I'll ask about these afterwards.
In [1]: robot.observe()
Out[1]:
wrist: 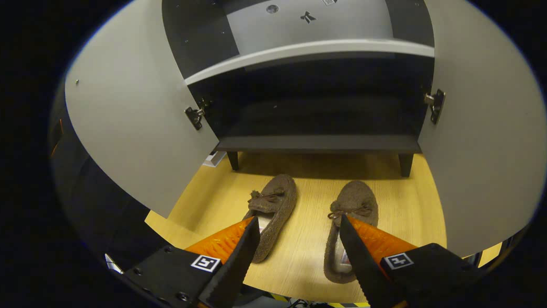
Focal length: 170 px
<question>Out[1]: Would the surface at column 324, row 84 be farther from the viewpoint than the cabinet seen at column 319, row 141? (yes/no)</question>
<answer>Yes.</answer>
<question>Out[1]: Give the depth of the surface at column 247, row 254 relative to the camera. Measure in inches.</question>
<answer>4.2</answer>
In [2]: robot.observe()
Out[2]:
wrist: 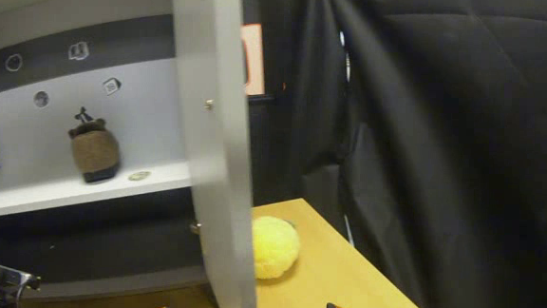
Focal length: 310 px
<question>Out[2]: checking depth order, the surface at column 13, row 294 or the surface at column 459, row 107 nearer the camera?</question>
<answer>surface at column 13, row 294</answer>
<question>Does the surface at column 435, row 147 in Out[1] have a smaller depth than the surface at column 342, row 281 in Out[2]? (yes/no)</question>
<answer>Yes.</answer>
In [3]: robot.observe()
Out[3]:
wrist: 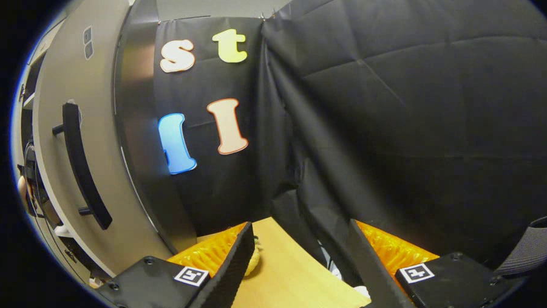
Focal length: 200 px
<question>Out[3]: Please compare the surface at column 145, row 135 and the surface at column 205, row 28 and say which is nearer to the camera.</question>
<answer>surface at column 145, row 135</answer>
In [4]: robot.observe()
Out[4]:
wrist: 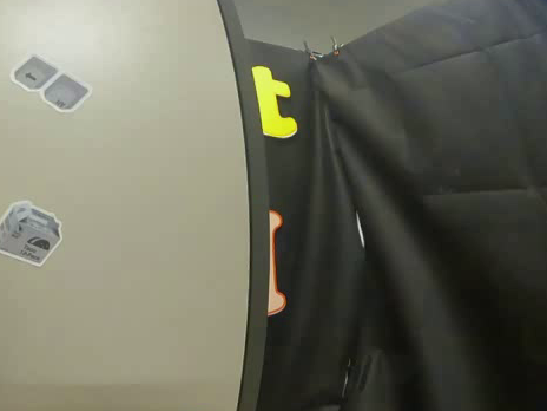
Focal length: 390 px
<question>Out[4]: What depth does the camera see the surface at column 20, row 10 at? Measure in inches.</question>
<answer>8.4</answer>
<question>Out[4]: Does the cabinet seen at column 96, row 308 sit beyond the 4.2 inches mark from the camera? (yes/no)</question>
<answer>Yes.</answer>
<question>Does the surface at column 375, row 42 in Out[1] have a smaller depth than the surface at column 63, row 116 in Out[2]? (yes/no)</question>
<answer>Yes.</answer>
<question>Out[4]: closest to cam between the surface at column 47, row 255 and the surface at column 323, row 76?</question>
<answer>surface at column 47, row 255</answer>
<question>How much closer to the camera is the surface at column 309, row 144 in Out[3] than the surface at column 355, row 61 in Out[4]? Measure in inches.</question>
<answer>9.8</answer>
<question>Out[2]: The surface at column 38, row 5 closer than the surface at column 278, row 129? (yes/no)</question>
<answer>Yes.</answer>
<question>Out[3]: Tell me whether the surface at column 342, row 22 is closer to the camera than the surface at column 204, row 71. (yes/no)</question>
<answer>Yes.</answer>
